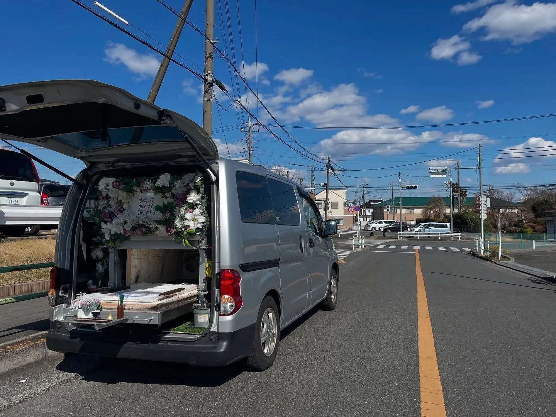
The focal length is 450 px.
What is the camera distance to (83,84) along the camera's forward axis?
331 cm

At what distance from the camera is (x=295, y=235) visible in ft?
18.4

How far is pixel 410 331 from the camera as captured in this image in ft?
20.8

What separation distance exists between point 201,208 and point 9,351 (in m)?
2.49

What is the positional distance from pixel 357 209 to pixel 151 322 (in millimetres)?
31189

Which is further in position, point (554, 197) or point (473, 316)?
point (554, 197)

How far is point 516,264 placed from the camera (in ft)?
65.7

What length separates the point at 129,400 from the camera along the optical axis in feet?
12.9

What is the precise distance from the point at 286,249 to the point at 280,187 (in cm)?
82

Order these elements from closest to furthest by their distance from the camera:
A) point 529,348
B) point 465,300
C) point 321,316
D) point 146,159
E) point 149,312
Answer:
point 149,312
point 146,159
point 529,348
point 321,316
point 465,300

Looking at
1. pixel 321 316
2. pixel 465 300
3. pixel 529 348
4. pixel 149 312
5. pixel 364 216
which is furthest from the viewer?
pixel 364 216

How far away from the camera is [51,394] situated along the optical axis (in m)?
4.12

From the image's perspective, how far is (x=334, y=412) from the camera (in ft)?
12.0

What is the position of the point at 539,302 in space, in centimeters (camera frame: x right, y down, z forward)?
(541, 195, 929)

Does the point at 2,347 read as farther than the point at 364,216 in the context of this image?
No

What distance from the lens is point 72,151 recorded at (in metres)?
4.77

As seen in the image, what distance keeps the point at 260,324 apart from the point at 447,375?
1.97 metres

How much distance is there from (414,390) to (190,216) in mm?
2643

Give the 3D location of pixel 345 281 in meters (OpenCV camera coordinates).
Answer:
(1.85, 1.99, 12.27)

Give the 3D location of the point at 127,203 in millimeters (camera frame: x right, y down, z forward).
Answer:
(-1609, -56, 4789)

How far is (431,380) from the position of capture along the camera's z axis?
4.38 metres

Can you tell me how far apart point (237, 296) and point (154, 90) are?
771cm

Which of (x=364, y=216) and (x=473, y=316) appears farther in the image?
(x=364, y=216)
